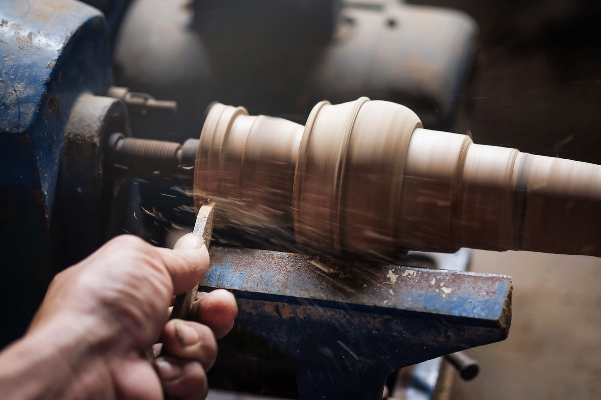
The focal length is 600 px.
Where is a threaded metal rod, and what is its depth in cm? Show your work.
Position in the image: (152, 157)
Edge pixels: (108, 152), (194, 161)
Span in the image = √((194 - 108)² + (161 - 152)²) = 86 px
Physical span ≈ 7.5 cm
Depth = focal length × physical span / span in the image = 600 × 7.5 / 86 = 52.3 cm
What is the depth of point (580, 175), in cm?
38.7
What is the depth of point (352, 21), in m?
0.681
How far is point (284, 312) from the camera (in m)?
0.409
